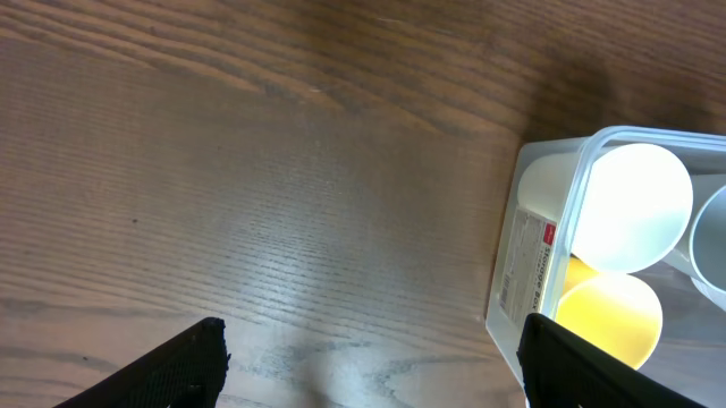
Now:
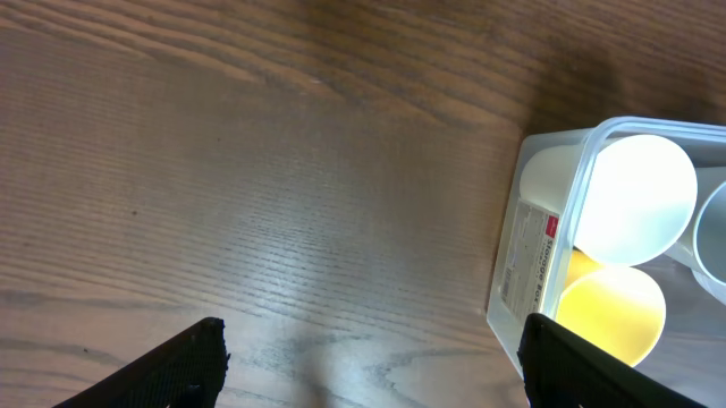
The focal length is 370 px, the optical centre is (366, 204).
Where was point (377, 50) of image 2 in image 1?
[375, 59]
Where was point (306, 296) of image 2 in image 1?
[306, 303]
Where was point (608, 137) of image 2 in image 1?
[604, 146]
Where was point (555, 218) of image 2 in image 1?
[552, 225]
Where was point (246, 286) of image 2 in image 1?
[246, 293]
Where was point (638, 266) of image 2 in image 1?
[635, 274]
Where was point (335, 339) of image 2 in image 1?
[334, 346]
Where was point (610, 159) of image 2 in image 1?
[607, 167]
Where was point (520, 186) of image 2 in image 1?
[518, 194]
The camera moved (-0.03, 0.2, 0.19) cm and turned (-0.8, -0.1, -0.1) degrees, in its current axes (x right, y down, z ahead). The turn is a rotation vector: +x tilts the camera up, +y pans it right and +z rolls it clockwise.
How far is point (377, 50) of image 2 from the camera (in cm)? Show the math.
Same point in image 1: (375, 59)
Lens distortion: small
Corrected for the turn = (375, 59) rotated by (0.8, 0.1, 0.1) degrees = (376, 53)
Disparity in y = 53 - 50 = 3 px, too small to triangulate
Estimated depth ~ 26.4 cm
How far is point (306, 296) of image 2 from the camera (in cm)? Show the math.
Same point in image 1: (306, 303)
Lens distortion: small
Corrected for the turn = (306, 303) rotated by (0.8, 0.1, 0.1) degrees = (307, 297)
Disparity in x = 307 - 306 = 1 px, too small to triangulate
Estimated depth ~ 29.8 cm
